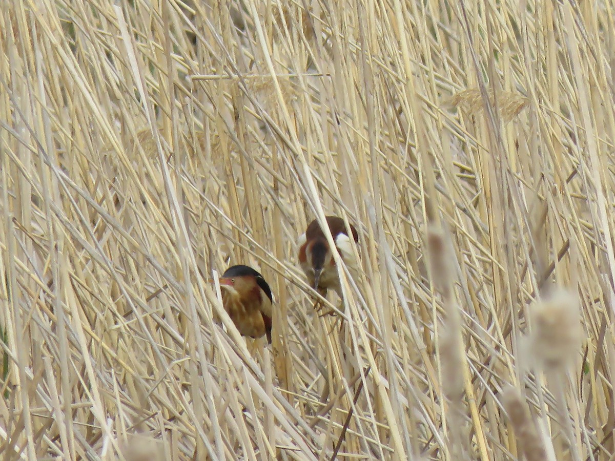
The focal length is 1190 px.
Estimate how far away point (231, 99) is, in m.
1.93
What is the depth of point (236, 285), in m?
1.97
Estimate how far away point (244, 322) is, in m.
2.07
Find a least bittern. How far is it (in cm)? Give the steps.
Position in the image: (324, 255)
Edges: (320, 294), (332, 216)
Size in the image = sqrt((332 - 320)^2 + (294 - 216)^2) = 79 px
Real size ≈ 13.0 cm
Distance from the camera = focal length * real size / size in the image = 1190 * 13.0 / 79 = 195.8 cm
